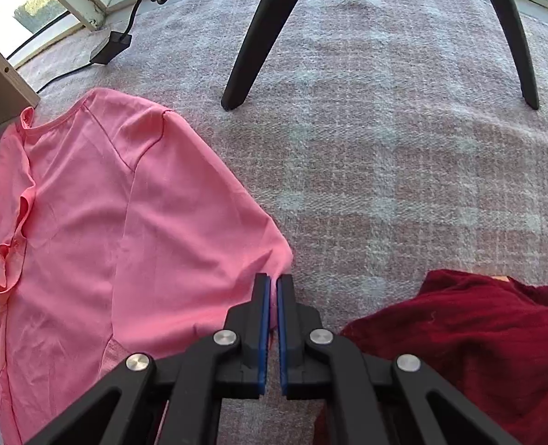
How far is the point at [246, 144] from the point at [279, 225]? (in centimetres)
It's about 5.2 centimeters.
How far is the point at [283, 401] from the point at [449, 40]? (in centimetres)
It's about 25.2 centimeters.
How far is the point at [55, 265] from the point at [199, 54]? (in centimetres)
It's about 20.9 centimeters.
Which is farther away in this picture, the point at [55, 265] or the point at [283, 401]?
The point at [55, 265].
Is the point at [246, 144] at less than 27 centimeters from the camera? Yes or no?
Yes
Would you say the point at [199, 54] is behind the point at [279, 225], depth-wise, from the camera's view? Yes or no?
Yes
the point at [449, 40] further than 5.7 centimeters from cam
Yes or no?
Yes
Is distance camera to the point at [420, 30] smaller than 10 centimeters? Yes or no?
No
